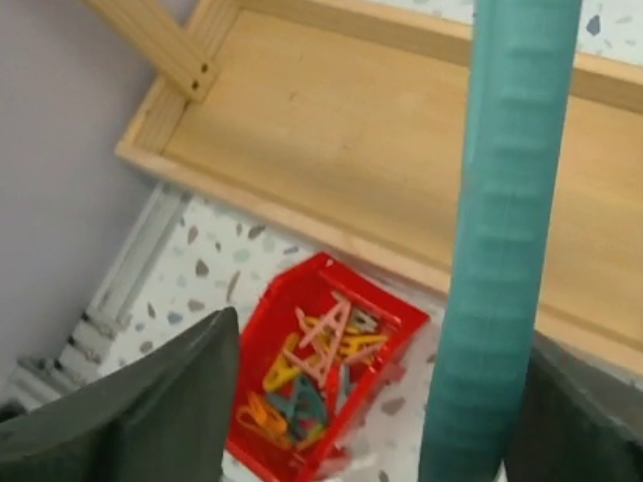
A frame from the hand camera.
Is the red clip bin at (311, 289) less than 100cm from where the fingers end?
yes
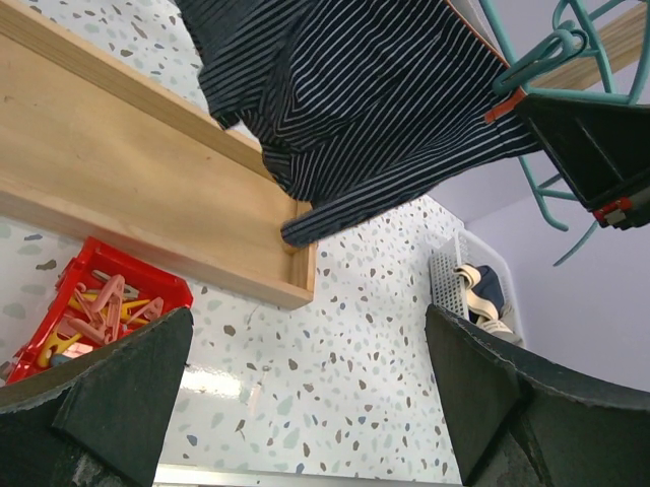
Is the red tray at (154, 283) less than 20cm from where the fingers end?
no
